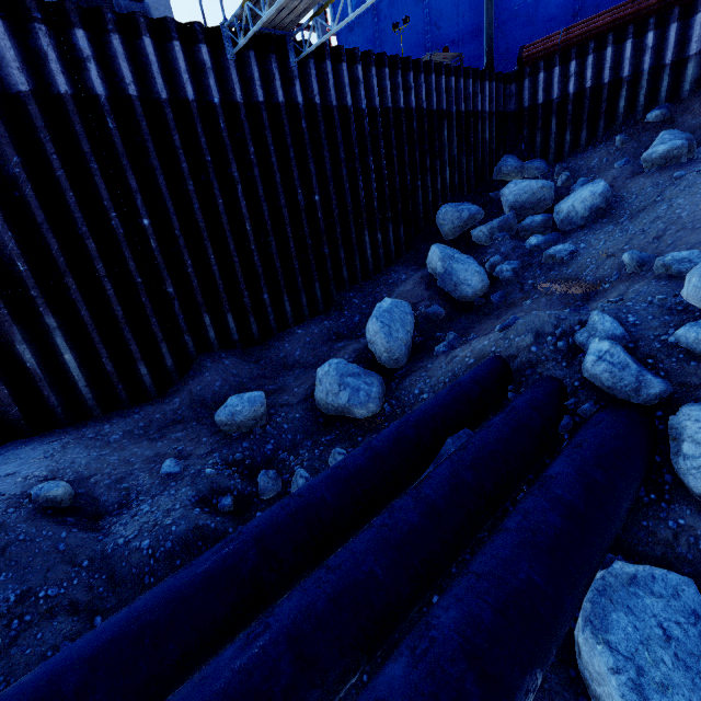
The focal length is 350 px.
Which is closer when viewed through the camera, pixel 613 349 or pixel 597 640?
pixel 597 640

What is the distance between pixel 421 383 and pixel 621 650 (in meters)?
4.24

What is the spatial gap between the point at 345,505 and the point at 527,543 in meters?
1.53

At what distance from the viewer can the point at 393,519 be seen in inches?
115

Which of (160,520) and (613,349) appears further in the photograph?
(160,520)

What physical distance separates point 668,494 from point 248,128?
900cm

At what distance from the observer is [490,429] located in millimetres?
3793

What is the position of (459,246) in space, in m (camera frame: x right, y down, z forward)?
(3.40, -3.23, 10.94)

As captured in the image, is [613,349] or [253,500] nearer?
[613,349]

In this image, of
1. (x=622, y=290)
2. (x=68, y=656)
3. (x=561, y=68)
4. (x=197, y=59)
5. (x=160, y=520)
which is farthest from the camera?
(x=561, y=68)

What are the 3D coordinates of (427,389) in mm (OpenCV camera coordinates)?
(1343, 676, 6098)

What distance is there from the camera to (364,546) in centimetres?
274

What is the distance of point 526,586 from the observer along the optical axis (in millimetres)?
2299

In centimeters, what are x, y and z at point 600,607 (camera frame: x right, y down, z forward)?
(181, 186, 254)

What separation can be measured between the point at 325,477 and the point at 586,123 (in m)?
14.7

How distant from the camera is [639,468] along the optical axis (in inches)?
127

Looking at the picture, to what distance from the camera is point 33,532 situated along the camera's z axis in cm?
426

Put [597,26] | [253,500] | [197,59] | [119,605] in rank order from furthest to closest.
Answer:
[597,26]
[197,59]
[253,500]
[119,605]

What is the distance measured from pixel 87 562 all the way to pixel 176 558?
3.45 ft

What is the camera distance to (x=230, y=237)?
768cm

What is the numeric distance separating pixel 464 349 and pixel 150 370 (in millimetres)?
6267

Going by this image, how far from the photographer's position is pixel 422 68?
401 inches

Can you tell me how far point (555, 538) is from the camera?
2.57 meters
